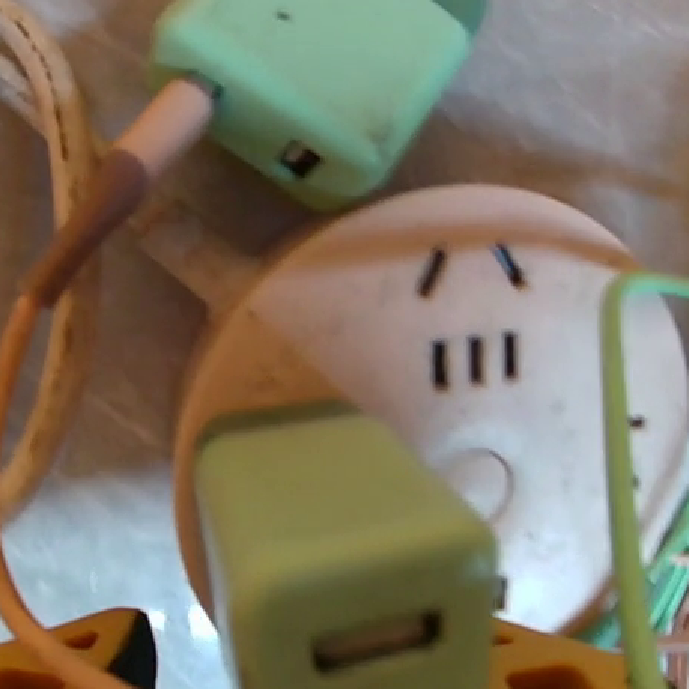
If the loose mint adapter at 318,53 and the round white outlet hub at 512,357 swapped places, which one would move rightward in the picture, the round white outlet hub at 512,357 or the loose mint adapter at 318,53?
the loose mint adapter

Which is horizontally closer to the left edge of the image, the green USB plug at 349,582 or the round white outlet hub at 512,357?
the green USB plug

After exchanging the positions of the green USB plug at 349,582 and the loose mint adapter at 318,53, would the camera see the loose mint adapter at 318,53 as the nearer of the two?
yes

